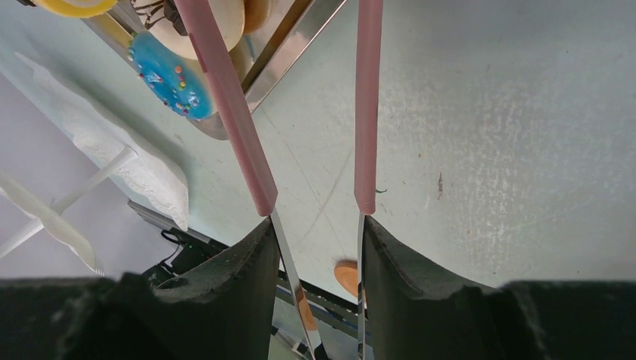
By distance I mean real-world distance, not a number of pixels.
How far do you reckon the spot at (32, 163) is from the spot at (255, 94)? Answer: 77.5 cm.
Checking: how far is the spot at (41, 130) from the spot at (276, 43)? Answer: 79.8 cm.
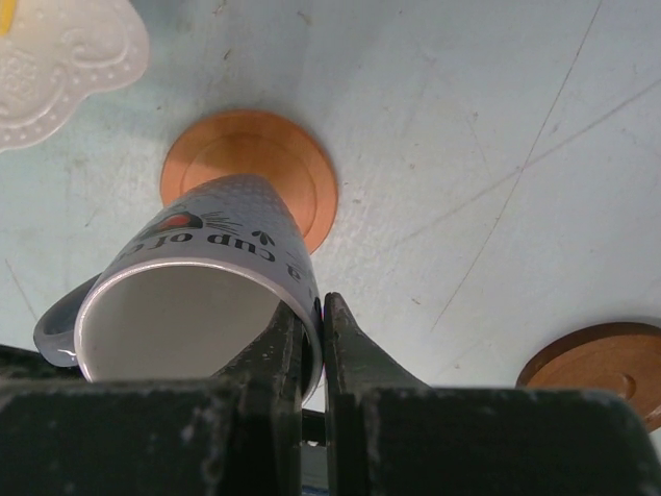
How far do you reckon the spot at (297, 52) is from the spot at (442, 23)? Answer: 6.4 cm.
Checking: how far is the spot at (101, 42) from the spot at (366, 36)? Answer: 11.2 cm.
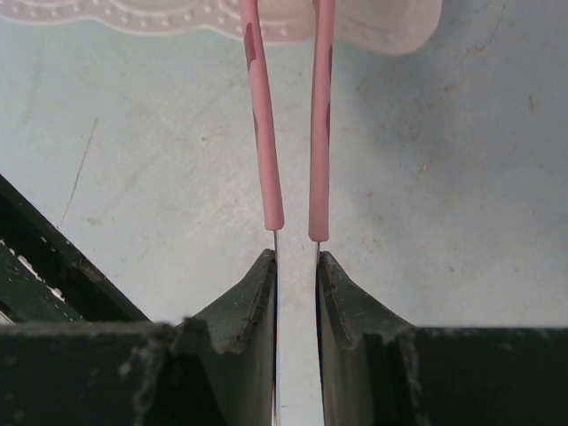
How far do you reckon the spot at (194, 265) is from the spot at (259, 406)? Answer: 15.8 cm.
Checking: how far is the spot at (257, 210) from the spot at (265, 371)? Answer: 12.8 cm.
